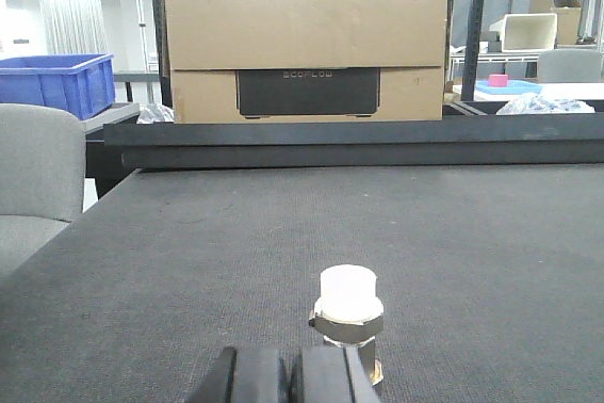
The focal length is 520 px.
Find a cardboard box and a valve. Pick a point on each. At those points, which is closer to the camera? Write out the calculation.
Cardboard box: pixel (309, 58), depth ≈ 85.7 cm
Valve: pixel (348, 315), depth ≈ 30.2 cm
Depths: 30.2 < 85.7
Closer: valve
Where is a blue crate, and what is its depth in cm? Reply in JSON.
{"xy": [46, 82], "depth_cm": 140.7}
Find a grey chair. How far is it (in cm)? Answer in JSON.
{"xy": [9, 170], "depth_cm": 114.0}
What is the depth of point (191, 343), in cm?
40.6
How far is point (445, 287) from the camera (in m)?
0.480
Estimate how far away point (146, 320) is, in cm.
43.9
